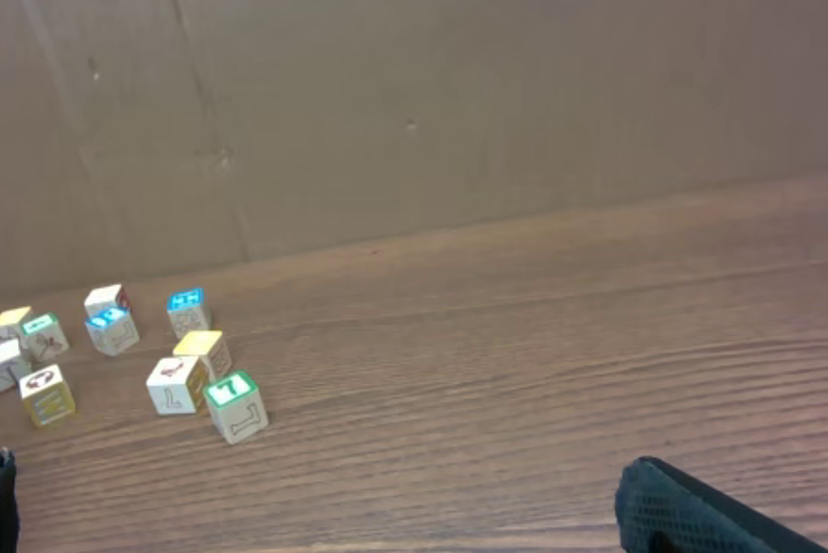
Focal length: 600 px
The actual distance between the teal-sided cube at <232, 395> and the pale wooden cube at <48, 399> is close to 16.2 cm.
The breadth of the teal-sided cube at <232, 395> is about 3.3 cm.
Of the two, the white football cube at <109, 326> and the pale wooden cube at <48, 399>, the farther is the white football cube.
The scene depth at the teal-sided cube at <232, 395> is 38.3 cm.
